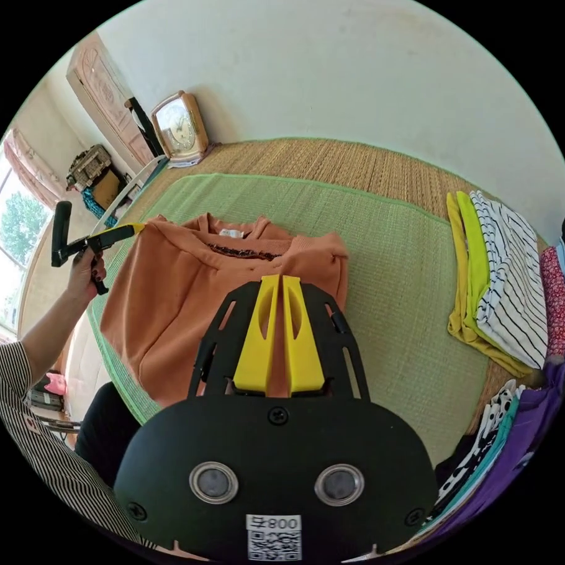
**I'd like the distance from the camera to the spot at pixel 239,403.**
4.7 centimeters

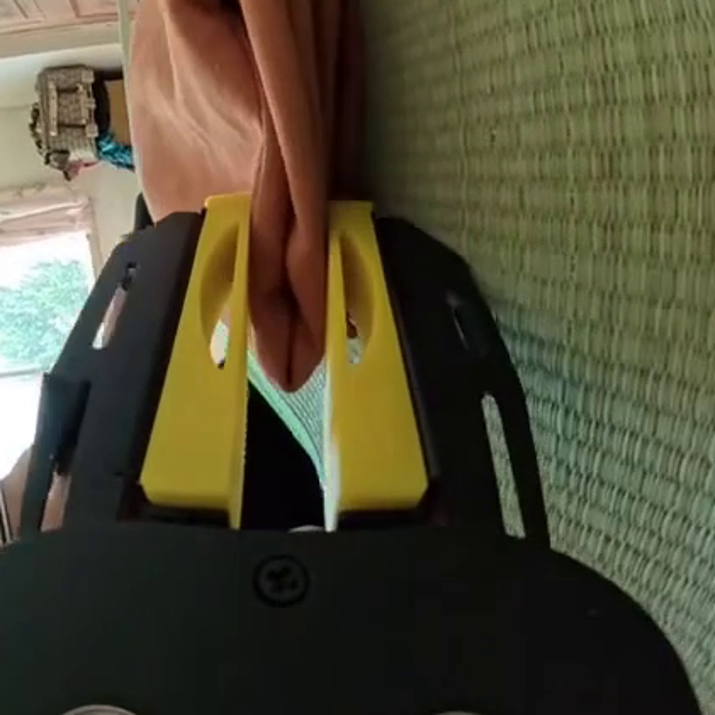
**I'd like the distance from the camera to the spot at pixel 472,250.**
13.4 centimeters

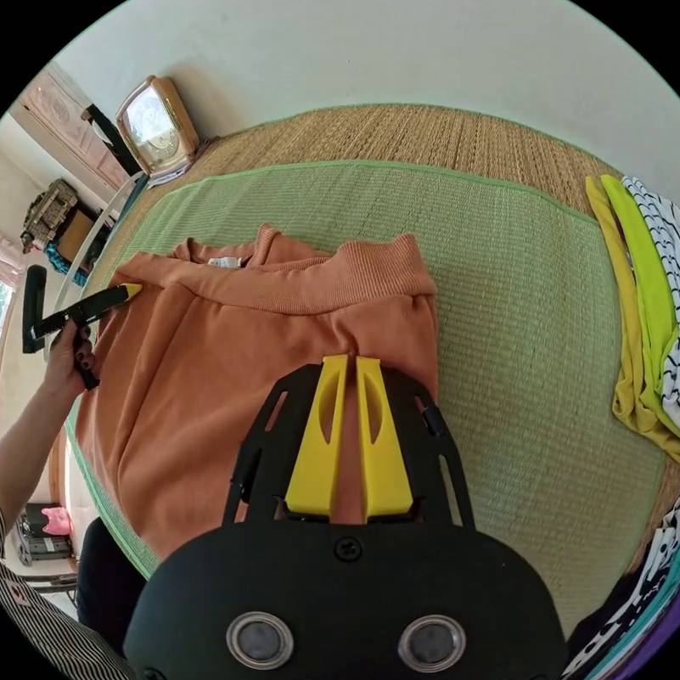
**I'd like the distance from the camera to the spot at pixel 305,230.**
29.3 centimeters

